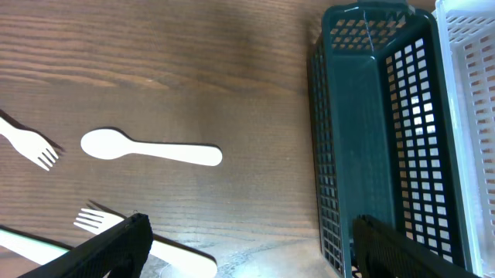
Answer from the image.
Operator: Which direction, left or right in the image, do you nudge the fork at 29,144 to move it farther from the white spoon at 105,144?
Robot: left
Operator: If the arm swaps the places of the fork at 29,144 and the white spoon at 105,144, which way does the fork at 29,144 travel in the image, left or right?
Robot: right
